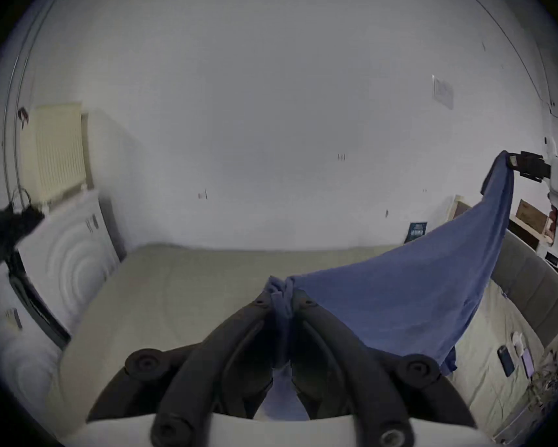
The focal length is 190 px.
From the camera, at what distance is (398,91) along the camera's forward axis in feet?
2.05

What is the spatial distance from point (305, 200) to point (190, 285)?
0.63 meters

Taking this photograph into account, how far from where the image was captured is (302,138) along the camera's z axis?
2.398ft

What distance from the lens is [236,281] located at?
2.345ft

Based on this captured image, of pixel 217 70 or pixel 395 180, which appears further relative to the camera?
pixel 395 180

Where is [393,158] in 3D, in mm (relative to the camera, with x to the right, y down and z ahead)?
(582, -329, 787)

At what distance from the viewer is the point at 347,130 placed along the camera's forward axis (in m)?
0.72

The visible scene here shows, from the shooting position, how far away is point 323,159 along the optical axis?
2.551 ft

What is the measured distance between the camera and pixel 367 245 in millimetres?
1011

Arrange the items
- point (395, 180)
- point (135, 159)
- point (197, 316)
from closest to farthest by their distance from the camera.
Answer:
point (197, 316), point (135, 159), point (395, 180)

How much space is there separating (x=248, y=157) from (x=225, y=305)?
1.951 feet

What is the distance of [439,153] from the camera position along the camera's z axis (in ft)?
2.55

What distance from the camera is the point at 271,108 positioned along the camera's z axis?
664 millimetres

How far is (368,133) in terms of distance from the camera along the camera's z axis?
72.8cm

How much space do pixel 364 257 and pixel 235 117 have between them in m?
0.90

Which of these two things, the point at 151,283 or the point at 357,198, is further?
the point at 357,198

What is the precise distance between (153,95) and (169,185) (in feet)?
1.45

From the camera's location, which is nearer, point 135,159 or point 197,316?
point 197,316

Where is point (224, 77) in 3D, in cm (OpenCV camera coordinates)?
(-23.3, -59.4, 58.4)

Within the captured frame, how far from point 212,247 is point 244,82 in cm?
80.5

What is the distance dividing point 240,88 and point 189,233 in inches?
28.95

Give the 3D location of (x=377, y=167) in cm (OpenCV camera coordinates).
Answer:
(49.1, -27.6, 80.6)

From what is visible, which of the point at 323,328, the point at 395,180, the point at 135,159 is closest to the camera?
the point at 323,328
